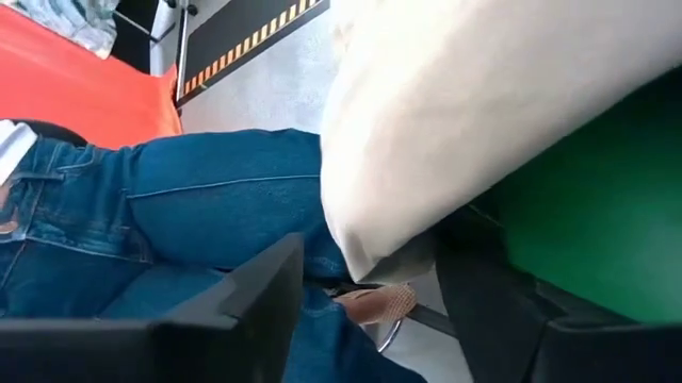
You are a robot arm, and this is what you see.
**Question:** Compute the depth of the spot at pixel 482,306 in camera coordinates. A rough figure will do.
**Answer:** About 3 in from the camera.

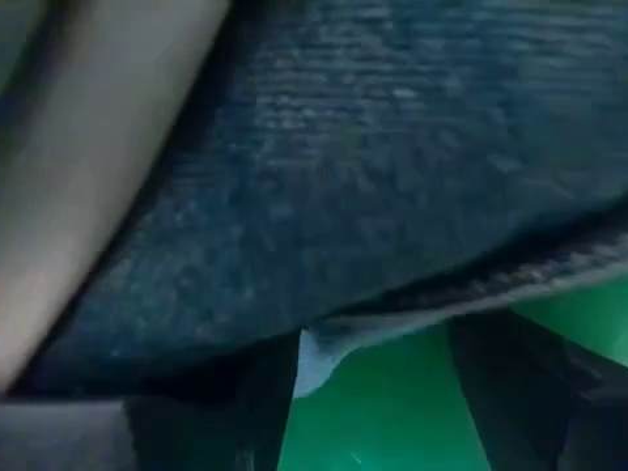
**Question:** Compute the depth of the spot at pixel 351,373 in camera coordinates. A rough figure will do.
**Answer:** About 5 in from the camera.

